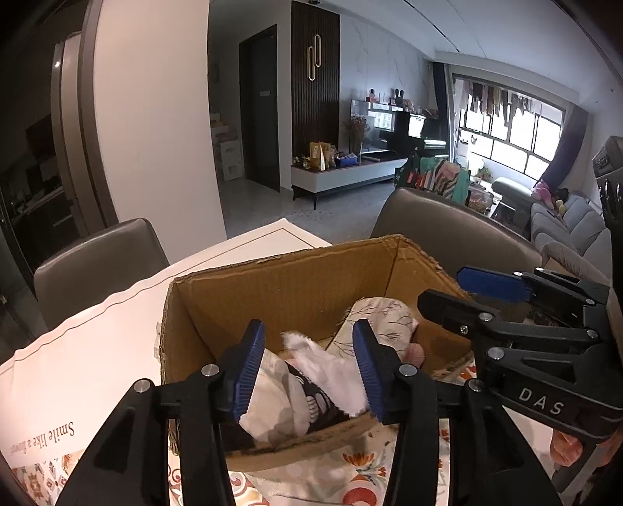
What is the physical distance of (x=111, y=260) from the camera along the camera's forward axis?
1.216 feet

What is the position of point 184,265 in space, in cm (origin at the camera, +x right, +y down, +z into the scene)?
(-25.1, 0.2, 43.9)

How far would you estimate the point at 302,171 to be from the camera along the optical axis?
7.291 ft

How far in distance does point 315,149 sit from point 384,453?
2.33 metres

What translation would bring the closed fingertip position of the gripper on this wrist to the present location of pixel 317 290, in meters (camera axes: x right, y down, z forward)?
(0.010, -0.010, 0.107)

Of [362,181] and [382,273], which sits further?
[362,181]

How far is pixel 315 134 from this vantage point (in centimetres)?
231.8

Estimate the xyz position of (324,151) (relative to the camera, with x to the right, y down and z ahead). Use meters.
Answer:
(0.154, -1.098, 2.130)

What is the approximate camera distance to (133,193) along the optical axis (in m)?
0.90

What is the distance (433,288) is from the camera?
20.4 centimetres

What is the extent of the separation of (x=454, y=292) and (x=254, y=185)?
316.1 cm

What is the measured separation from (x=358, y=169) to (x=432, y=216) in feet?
7.36

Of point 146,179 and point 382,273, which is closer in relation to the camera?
point 382,273

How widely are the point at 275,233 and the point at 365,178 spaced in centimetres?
234.6

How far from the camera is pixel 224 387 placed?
0.07m

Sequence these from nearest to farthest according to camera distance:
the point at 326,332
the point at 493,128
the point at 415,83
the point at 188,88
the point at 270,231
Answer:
the point at 326,332, the point at 270,231, the point at 188,88, the point at 415,83, the point at 493,128

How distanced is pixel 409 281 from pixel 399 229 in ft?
0.81

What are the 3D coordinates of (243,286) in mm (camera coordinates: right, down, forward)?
(-57, 19, 204)

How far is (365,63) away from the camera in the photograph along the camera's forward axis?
2.14 m

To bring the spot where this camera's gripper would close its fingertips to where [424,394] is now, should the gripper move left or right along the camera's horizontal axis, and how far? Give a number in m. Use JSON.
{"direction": "right", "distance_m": 0.037}

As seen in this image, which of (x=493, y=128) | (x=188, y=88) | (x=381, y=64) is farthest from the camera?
(x=493, y=128)

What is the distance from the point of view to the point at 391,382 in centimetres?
7.3

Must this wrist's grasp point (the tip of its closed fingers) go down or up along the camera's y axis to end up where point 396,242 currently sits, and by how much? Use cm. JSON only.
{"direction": "up", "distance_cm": 5.8}

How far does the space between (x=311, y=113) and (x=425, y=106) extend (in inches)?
106.71

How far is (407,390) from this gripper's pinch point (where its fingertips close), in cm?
7.1

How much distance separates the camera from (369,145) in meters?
2.78

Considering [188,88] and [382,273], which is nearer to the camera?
[382,273]
